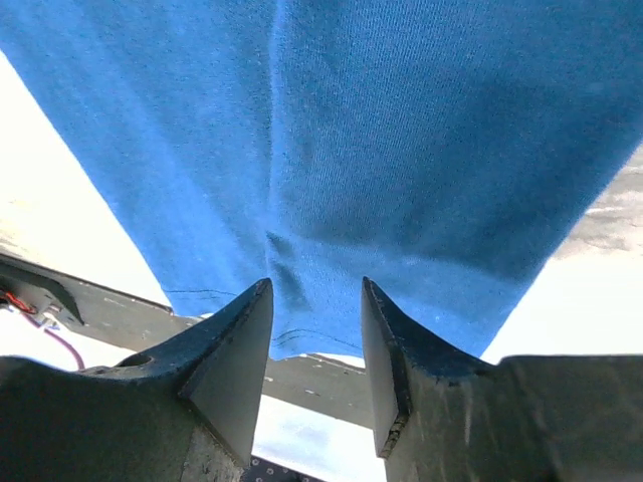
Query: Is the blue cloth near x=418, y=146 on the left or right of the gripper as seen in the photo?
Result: right
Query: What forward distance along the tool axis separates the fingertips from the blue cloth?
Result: 1.1 cm
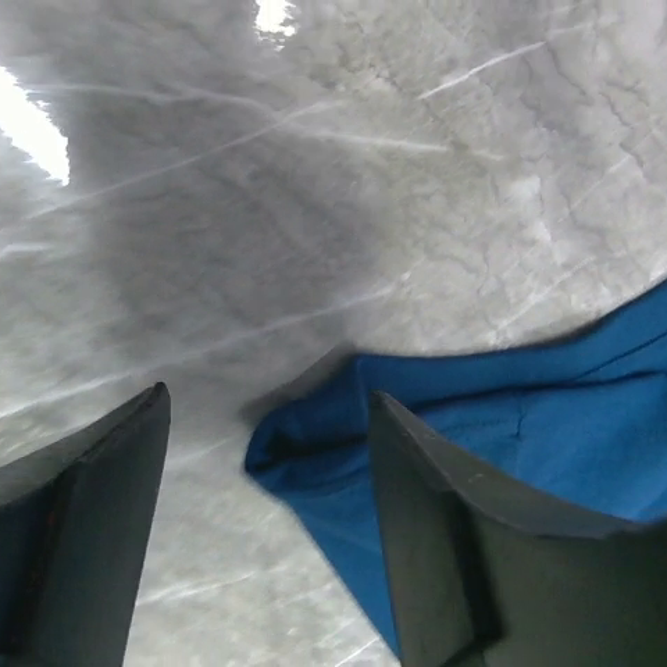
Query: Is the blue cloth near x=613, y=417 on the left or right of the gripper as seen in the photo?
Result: right
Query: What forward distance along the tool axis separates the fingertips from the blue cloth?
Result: 2.2 cm
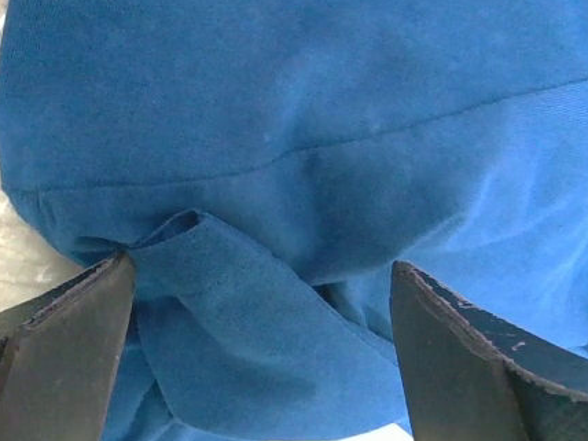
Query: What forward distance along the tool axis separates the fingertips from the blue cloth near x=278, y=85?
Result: 4.4 cm
